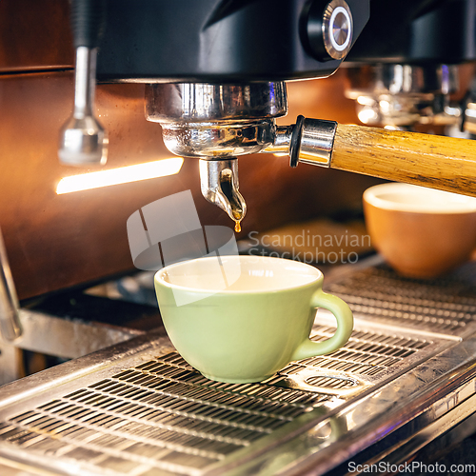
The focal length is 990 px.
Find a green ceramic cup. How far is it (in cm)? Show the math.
Position in the image: (247, 315)
Endpoints: (159, 306), (351, 323)
Apparent size = √((351 − 159)² + (323 − 306)²) = 193 px
Real size ≈ 10.8 cm
Depth = focal length × real size ÷ apparent size = 990 × 10.8 ÷ 193 = 55.4 cm
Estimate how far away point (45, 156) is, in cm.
58.9
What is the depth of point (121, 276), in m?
0.681
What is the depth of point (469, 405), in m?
0.574
